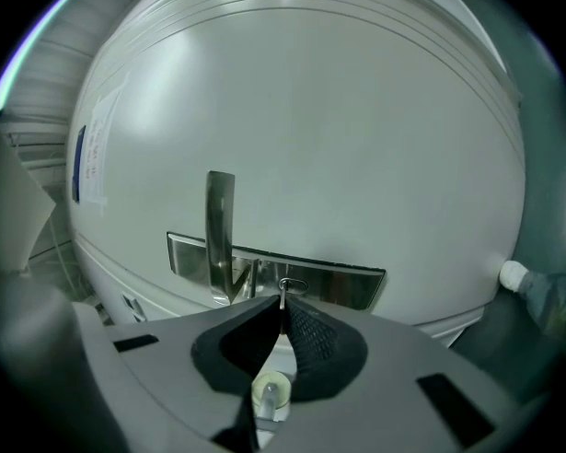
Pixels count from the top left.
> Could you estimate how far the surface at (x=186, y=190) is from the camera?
16.7 centimeters
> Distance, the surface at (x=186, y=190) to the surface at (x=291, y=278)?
18.5 centimeters
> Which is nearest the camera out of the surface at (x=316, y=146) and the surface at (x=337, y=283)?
The surface at (x=316, y=146)
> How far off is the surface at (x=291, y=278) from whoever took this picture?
17.1 centimeters
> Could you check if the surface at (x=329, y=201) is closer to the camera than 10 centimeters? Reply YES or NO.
NO
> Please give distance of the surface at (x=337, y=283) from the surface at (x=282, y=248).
8.7 centimeters
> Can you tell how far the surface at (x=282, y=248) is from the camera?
17.2 centimeters
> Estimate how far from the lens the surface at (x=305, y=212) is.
16.0 centimeters
